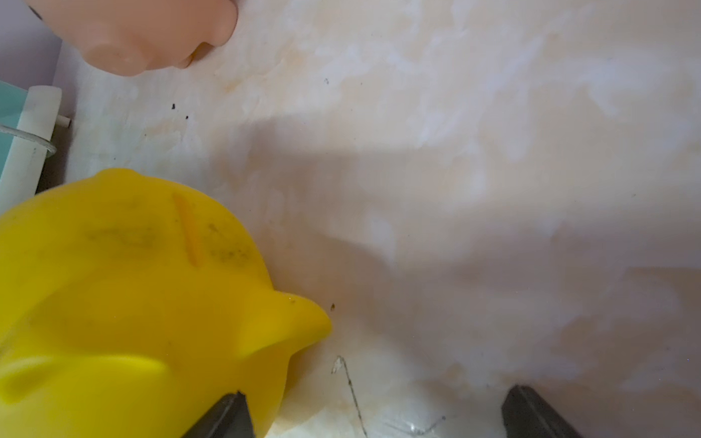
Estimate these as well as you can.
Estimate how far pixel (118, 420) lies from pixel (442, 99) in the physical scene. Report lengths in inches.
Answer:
About 5.3 inches.
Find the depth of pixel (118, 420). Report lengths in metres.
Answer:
About 0.089 metres.
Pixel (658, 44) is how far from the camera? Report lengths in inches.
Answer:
About 3.5 inches.
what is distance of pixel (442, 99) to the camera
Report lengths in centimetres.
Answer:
About 12.9 centimetres.
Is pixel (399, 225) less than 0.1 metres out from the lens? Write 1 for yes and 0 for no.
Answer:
0
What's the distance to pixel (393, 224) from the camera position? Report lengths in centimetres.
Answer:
About 13.4 centimetres.
